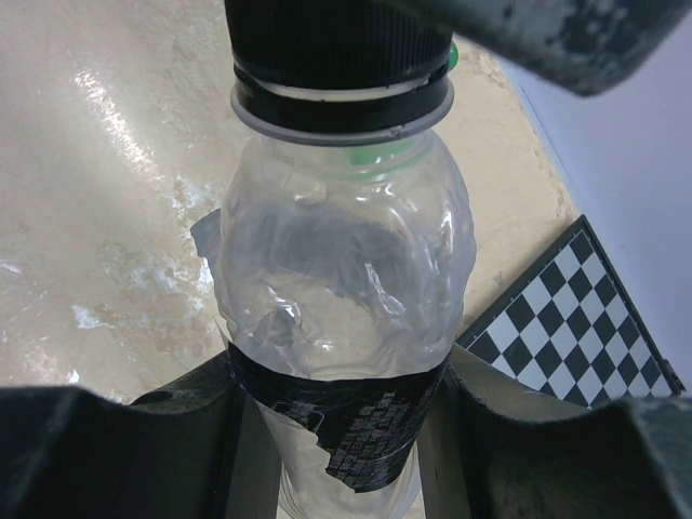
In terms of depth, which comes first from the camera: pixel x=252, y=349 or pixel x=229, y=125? pixel x=252, y=349
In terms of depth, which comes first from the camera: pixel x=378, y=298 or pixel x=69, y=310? pixel x=378, y=298
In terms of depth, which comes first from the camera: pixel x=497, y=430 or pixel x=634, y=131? pixel x=497, y=430
